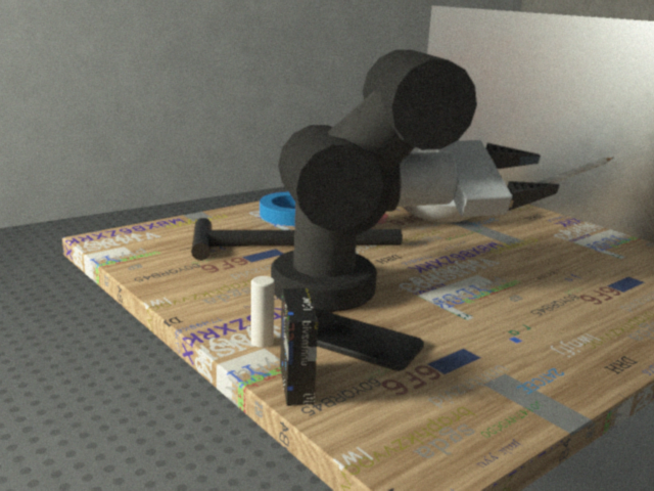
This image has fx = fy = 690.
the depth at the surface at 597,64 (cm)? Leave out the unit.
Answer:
113.7
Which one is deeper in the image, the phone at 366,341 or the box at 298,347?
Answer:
phone
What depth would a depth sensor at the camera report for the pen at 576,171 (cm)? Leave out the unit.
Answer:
91.6
